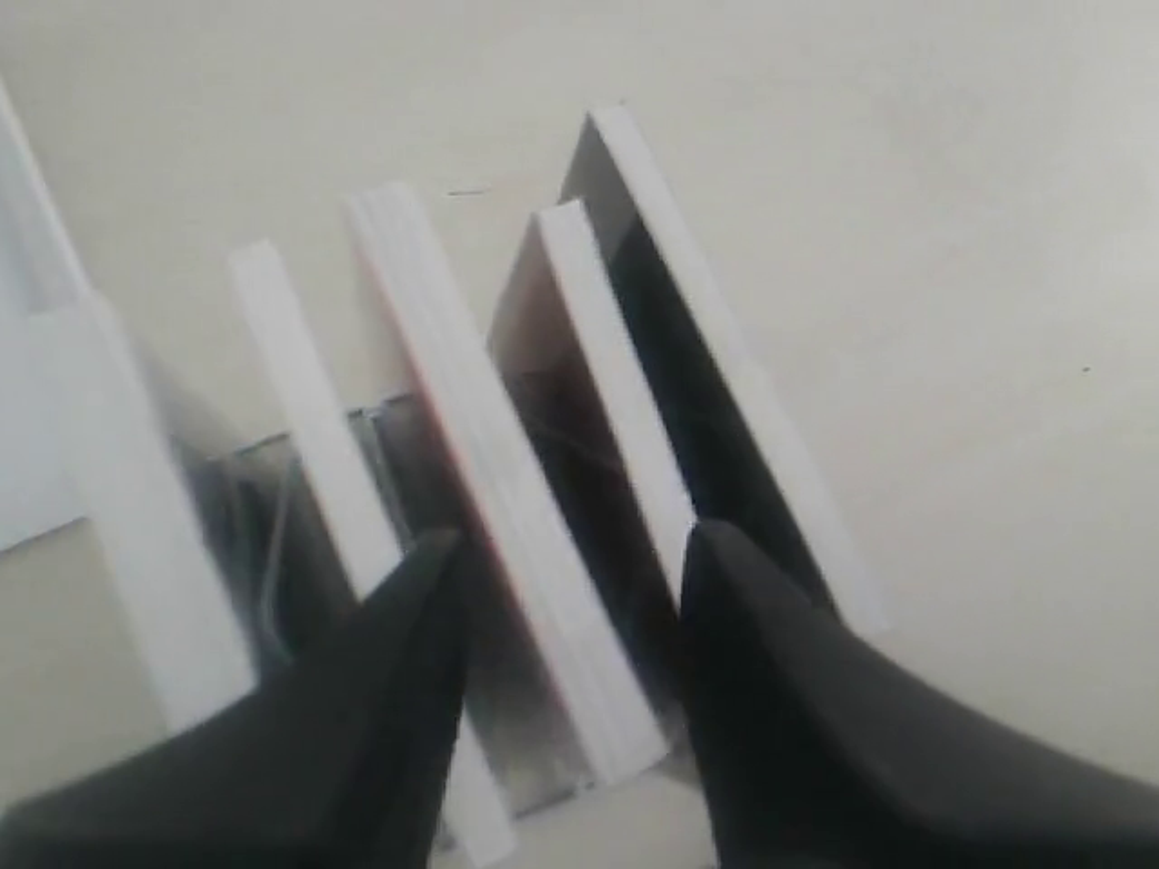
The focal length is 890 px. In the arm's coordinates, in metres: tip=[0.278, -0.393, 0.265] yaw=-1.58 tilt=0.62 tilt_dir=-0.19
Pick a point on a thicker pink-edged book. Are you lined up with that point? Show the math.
Thicker pink-edged book: at (509, 509)
Where the gripper would land, going straight down: (540, 628)
Offset right in the picture ~ -0.007 m
Offset up in the picture ~ 0.025 m
Picture right, in the arm's axes = (cos(yaw), sin(yaw)) = (cos(-1.58), sin(-1.58)) = (-0.009, -1.000)
Picture up, in the arm's axes = (-sin(yaw), cos(yaw)) = (1.000, -0.009)
Move = offset right * picture right + offset up * picture up = -0.007 * (-0.009, -1.000) + 0.025 * (1.000, -0.009) = (0.025, 0.007) m
Target = tip + move = (0.278, -0.393) + (0.025, 0.007) = (0.303, -0.386) m
Length of the move = sqrt(0.025**2 + 0.007**2) = 0.026 m
Lined up (within 0.02 m)? 0.026 >= 0.02, so no
